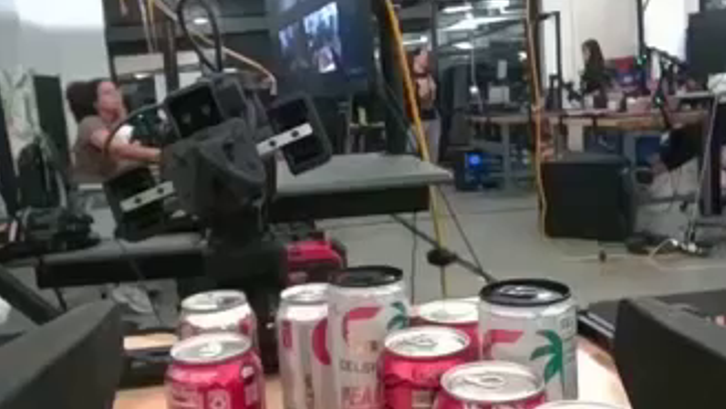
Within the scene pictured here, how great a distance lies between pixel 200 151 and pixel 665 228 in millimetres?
4864

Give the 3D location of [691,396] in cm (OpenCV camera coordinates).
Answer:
(4.1, 2.4, 9.3)

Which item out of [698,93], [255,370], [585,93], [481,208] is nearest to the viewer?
[255,370]

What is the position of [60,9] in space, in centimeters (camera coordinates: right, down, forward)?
(-211.3, -136.1, 486.0)

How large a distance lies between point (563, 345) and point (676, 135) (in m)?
4.802

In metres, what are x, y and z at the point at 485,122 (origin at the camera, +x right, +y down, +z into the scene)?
(0.914, -0.619, 5.522)

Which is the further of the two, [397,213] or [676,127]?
[676,127]

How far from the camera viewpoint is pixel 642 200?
5005mm

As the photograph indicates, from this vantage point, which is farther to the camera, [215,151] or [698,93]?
[698,93]

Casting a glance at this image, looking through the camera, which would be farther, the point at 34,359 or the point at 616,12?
the point at 616,12

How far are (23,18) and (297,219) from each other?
446.1 cm

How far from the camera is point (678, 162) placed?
4.795 metres

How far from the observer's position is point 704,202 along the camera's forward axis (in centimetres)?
483.2

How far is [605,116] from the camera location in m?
4.916

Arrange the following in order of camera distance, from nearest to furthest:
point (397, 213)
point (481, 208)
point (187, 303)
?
point (187, 303) < point (397, 213) < point (481, 208)

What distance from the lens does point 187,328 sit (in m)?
0.568

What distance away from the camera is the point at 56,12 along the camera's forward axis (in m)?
4.856

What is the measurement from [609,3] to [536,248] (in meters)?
1.909

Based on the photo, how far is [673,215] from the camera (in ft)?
16.397

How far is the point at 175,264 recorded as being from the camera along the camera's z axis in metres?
1.173

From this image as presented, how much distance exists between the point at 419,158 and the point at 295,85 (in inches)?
11.60

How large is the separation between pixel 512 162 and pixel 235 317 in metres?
5.351

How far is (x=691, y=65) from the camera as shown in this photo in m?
5.051
